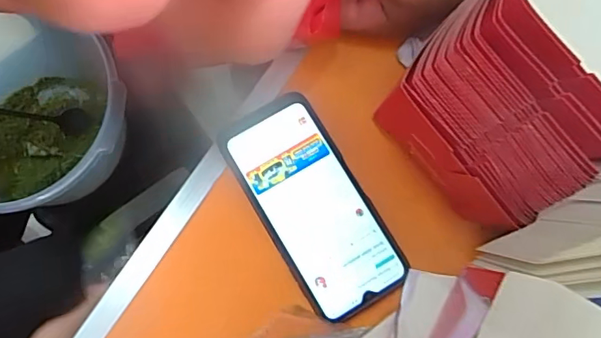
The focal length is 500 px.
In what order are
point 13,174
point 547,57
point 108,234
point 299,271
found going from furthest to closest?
1. point 13,174
2. point 108,234
3. point 299,271
4. point 547,57

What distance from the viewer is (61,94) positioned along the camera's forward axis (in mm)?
721

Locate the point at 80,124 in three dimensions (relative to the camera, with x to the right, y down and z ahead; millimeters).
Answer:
(-321, -65, 692)

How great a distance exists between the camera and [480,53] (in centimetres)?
33.3

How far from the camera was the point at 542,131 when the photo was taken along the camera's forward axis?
0.34 metres

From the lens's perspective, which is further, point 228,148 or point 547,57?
point 228,148

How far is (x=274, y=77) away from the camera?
41.4 cm

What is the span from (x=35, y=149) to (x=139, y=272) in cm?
41.1

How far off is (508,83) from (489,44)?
0.088 ft

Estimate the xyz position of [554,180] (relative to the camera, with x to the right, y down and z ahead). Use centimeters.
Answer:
(15.5, 0.6, 34.0)

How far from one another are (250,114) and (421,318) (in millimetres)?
202

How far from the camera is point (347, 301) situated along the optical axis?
37.6 cm

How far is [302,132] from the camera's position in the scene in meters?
0.39

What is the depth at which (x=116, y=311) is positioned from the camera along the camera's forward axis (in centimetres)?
35.5

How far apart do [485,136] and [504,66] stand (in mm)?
45

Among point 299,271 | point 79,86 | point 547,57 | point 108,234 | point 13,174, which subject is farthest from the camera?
point 79,86

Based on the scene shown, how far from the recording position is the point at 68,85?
0.73 metres

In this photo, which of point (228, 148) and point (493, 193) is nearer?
point (493, 193)

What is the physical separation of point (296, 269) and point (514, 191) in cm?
15.2

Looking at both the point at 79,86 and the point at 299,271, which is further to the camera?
the point at 79,86

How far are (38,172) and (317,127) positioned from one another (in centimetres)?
45.7

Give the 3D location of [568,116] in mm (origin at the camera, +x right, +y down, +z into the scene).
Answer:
(161, -33, 334)

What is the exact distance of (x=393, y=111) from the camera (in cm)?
37.5
